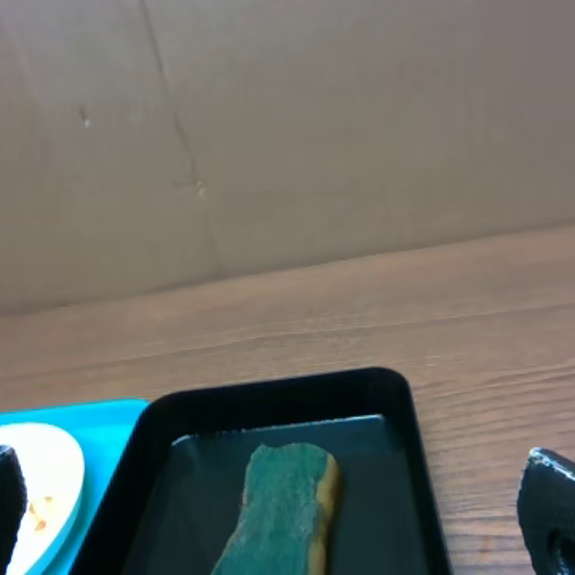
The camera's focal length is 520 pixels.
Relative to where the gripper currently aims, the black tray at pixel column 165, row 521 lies 6.5 centimetres left and 19.5 centimetres down.
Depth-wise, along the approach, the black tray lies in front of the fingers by 15.8 centimetres.
